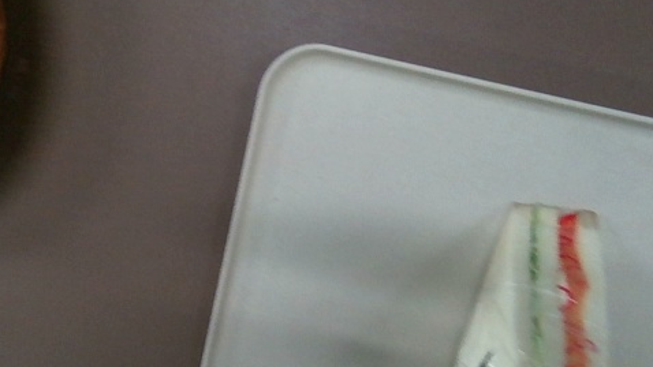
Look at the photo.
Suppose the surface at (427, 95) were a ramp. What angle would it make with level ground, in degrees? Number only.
1
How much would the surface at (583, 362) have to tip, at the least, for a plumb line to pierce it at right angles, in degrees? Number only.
48
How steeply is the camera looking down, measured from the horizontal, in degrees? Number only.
82
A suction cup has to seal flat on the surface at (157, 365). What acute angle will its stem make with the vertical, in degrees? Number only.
0
